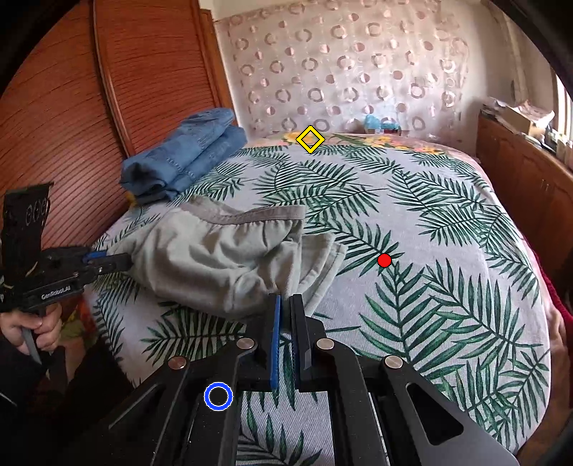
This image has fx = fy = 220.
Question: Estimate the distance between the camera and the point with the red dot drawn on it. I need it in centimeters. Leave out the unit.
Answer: 18.4

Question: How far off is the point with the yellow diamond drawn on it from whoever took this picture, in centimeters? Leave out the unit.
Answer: 127.3

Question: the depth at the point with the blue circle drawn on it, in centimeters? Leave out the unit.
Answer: 5.2

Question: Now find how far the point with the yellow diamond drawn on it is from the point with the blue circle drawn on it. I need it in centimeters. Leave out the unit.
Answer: 141.8

